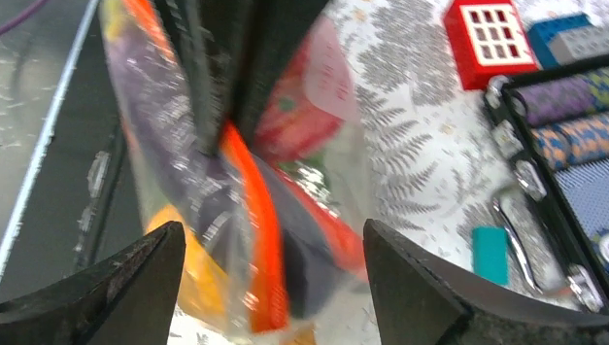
Depth of pixel (577, 38) from the viewer? Tell me briefly.

About 44.1 centimetres from the camera.

What's the depth of pixel (483, 294) in this frame? Tell me briefly.

8.3 centimetres, roughly.

Pixel (438, 133) to pixel (560, 30), how far? Tell me briefly.

approx 18.3 centimetres

How far away from the viewer does pixel (192, 213) sit? Tell me briefly.

Its depth is about 17.3 centimetres.

How far back from the lens is pixel (438, 133)? Tell me briefly.

Close to 42.8 centimetres.

How far off is pixel (104, 252) from whoever took this picture? Tell me briefly.

Depth: 34.8 centimetres.

Would you say pixel (560, 30) sits under 30 centimetres away from the camera?

No.

